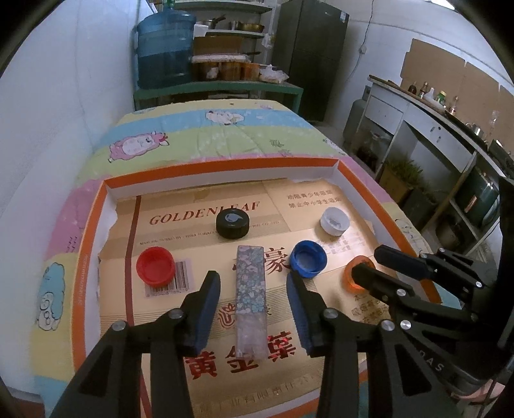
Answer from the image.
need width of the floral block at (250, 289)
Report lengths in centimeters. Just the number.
1.9
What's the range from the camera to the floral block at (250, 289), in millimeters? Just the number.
123
